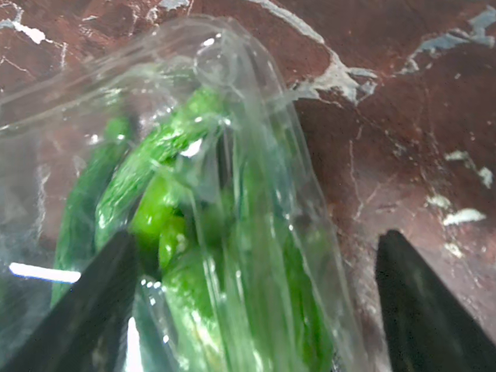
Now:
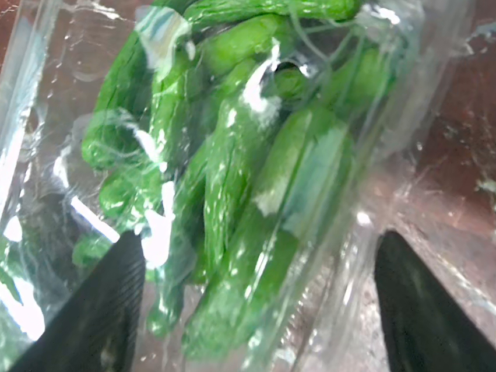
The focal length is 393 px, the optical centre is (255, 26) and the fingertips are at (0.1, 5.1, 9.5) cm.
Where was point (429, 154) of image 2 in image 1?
[379, 172]
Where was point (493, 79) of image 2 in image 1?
[439, 95]
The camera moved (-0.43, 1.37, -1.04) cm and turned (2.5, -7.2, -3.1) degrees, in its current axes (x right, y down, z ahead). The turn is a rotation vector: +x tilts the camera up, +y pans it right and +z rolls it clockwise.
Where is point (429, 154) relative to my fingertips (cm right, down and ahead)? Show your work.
Same point in image 1: (379, 172)
Lens distortion: small
With the camera's turn undone = (379, 172) rotated by (-2.5, 7.2, 3.1) degrees = (429, 208)
Parallax in y = 208 - 154 = 54 px
Pixels from centre = 208 - 26 = 182 px
Depth = (focal length × move down - pixels from centre × move ahead) / parallax = (393 × 1.37 - 182 × (-1.04)) / 54 = (538.41 - (-189.28)) / 54 = 727.69 / 54 = 13.5 cm
Right of the camera ≈ 6.0 cm
Down from the camera ≈ 4.1 cm
From the fingertips = (right, down, depth) - fingertips = (6.0, 4.1, 13.5) - (0.1, 5.1, 9.5) = (5.9, -1.0, 4.0) cm
Would closing now pinch that exact spot? no
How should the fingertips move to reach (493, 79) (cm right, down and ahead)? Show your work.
Same point in image 1: (439, 95)
Lens distortion: small
With the camera's turn undone = (439, 95) rotated by (-2.5, 7.2, 3.1) degrees = (501, 131)
Parallax in y = 131 - 79 = 52 px
Pixels from centre = 131 - 26 = 105 px
Depth = (focal length × move down - pixels from centre × move ahead) / parallax = (393 × 1.37 - 105 × (-1.04)) / 52 = (538.41 - (-109.2)) / 52 = 647.61 / 52 = 12.5 cm
Right of the camera = (x - centre x) × depth / focal length = (493 - 255) × 12.5 / 393 = 7.6 cm
Down from the camera = (y - centre y) × depth / focal length = (79 - 26) × 12.5 / 393 = 1.7 cm
From the fingertips = (right, down, depth) - fingertips = (7.6, 1.7, 12.5) - (0.1, 5.1, 9.5) = (7.5, -3.4, 3.0) cm
Would closing now pinch that exact spot? no
